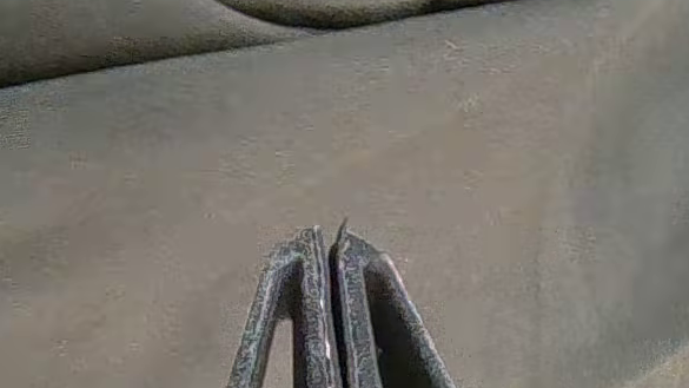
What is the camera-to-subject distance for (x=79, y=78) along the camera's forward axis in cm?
16.9

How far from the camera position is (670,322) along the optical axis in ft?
1.09

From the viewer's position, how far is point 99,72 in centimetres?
17.2

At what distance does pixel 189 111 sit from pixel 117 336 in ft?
0.20

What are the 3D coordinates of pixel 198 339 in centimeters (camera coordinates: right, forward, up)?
(-4.1, 20.7, -4.0)

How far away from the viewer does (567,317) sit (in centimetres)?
30.9

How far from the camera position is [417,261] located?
252 millimetres

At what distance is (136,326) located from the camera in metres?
0.19

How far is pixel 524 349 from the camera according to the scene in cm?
29.9

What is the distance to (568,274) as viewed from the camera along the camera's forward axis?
30.6 cm

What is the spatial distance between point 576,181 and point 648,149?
38 mm

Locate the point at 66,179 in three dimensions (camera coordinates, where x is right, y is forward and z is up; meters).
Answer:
(-0.063, 0.167, 0.003)

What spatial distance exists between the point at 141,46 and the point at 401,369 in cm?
11.1

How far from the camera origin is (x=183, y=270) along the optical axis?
0.20 metres

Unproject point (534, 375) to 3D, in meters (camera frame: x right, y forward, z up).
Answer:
(0.074, 0.304, -0.072)
